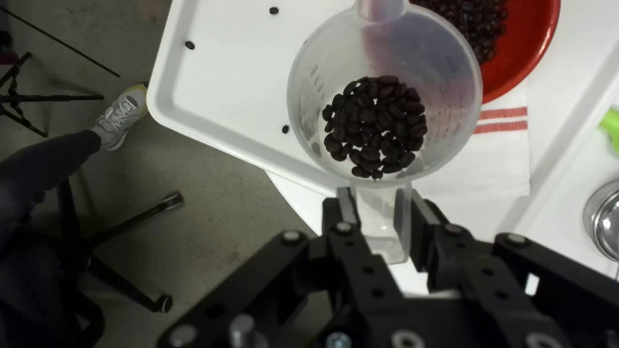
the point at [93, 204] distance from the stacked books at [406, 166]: No stacked books visible
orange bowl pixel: [528, 43]
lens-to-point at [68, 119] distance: 1.3 m
